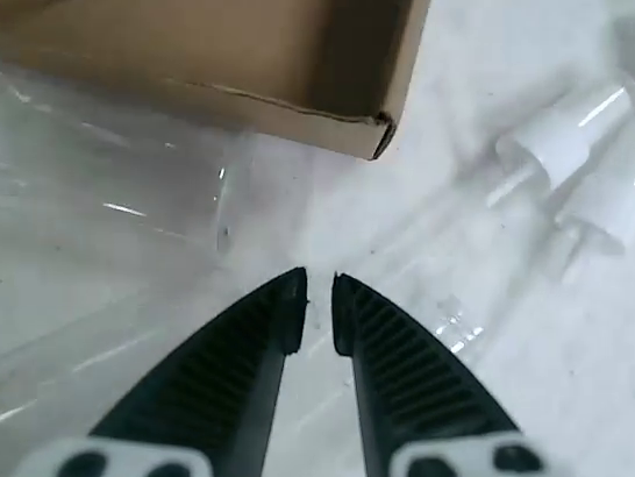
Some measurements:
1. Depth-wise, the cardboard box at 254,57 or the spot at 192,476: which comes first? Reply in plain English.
Looks like the spot at 192,476.
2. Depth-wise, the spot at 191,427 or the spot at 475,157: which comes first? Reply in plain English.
Looks like the spot at 191,427.
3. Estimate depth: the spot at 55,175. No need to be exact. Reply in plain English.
About 18 centimetres from the camera.
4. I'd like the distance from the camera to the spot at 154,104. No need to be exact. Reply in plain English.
About 18 centimetres.
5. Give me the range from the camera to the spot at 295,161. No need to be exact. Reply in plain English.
Roughly 18 centimetres from the viewpoint.
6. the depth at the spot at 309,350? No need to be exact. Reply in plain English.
Maybe 18 centimetres.
